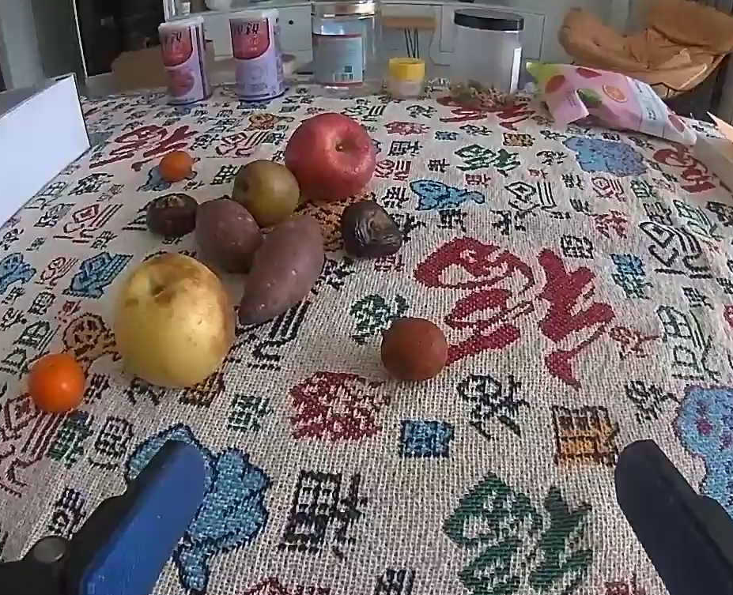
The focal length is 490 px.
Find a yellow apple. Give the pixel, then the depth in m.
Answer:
(172, 319), 0.208 m

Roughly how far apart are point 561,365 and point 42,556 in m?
0.235

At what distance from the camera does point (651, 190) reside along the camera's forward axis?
0.375m

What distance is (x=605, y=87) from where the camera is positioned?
0.480 metres

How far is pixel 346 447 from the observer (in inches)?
8.14

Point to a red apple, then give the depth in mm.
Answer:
[330, 156], 335 mm

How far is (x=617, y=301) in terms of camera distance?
27.3cm

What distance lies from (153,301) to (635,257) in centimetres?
30.4

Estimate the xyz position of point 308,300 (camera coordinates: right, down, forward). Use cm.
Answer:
(-3.4, 0.2, 28.4)

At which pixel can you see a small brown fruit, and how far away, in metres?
(413, 349), 0.221 metres

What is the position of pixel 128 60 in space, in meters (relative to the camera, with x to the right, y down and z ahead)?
(-1.524, -1.481, 2.543)

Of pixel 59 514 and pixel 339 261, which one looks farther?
pixel 339 261

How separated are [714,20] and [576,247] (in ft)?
7.368

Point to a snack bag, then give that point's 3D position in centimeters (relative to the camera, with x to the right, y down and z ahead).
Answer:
(617, 100), at (28.5, -22.9, 47.3)

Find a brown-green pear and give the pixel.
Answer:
(266,191)

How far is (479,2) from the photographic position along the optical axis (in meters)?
2.426

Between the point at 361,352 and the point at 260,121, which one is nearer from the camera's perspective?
the point at 361,352

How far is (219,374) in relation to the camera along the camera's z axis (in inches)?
9.47

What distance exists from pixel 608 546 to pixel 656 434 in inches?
2.59

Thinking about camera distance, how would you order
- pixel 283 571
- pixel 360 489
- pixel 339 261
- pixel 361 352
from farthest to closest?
pixel 339 261
pixel 361 352
pixel 360 489
pixel 283 571

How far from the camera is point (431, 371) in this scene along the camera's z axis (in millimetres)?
223

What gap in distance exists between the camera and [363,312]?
27.3 cm
